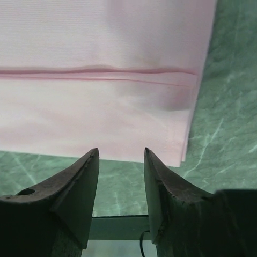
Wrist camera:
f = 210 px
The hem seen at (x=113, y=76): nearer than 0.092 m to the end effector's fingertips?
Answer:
Yep.
